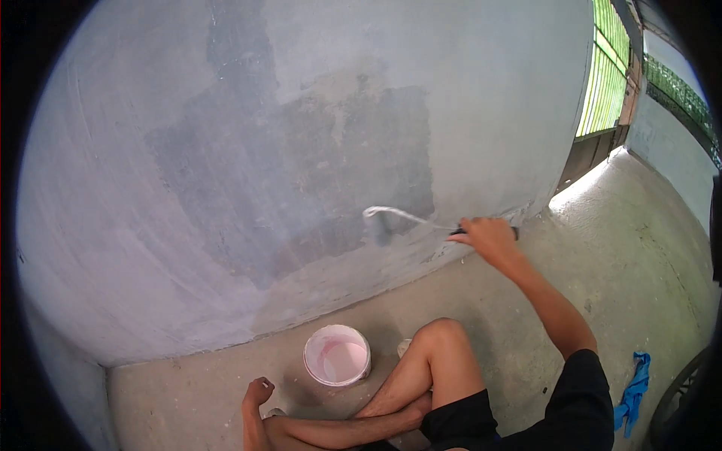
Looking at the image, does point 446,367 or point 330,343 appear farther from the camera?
point 330,343

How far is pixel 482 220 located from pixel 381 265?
343 millimetres

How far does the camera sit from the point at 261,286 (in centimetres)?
52.5

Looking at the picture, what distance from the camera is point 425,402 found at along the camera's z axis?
1.529 feet

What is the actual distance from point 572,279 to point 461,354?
2.394 ft

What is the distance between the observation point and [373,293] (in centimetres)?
75.7

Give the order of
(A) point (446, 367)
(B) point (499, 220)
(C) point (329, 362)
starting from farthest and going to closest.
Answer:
(C) point (329, 362), (A) point (446, 367), (B) point (499, 220)

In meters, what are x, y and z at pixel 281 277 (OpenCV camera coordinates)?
(-0.225, 0.121, 0.532)

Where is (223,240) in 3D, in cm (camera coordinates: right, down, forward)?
(-29.3, 2.3, 38.7)

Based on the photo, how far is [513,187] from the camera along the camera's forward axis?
26.36 inches

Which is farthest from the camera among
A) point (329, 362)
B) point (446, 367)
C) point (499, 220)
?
point (329, 362)

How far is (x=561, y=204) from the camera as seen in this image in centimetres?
101.5

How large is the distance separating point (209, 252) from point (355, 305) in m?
0.52

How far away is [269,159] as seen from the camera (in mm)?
331

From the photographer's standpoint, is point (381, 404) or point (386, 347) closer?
point (381, 404)

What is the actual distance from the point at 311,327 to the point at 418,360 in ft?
1.38

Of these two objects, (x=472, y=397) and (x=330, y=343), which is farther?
(x=330, y=343)

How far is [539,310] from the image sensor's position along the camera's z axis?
1.027 feet

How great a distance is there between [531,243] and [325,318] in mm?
910

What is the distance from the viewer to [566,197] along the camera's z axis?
3.507ft

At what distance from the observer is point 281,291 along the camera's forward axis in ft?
1.86

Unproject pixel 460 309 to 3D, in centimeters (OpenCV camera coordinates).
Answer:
(30.3, 28.0, 72.8)

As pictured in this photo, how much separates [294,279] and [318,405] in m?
0.40
